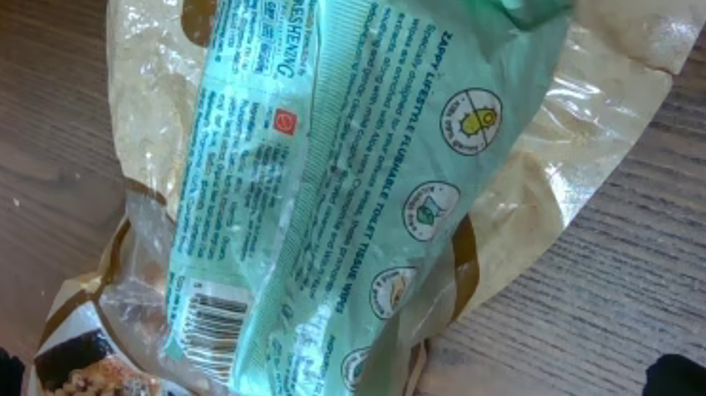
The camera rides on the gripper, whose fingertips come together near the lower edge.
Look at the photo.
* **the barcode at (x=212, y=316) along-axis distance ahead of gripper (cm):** 4.8
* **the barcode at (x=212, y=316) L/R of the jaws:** left
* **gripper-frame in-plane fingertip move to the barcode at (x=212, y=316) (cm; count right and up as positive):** -3.3, -2.6
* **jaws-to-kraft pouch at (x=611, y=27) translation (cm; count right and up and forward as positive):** +5.3, +4.3, +5.3
